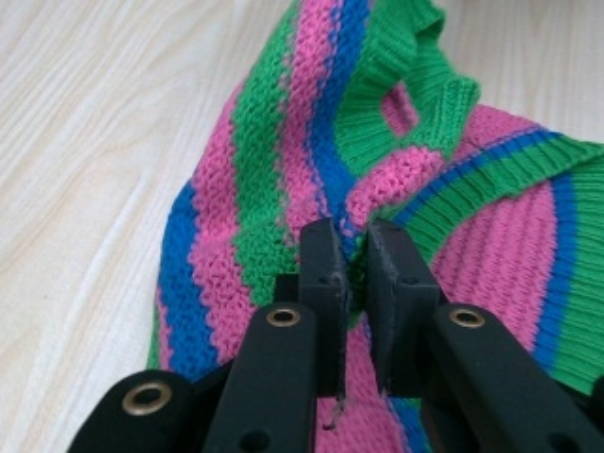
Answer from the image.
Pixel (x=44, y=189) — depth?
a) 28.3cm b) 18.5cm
b
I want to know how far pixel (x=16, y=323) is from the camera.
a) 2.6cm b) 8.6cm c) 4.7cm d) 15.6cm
d
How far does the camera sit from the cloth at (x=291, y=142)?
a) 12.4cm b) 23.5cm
a
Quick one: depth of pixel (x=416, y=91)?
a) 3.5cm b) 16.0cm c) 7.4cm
b
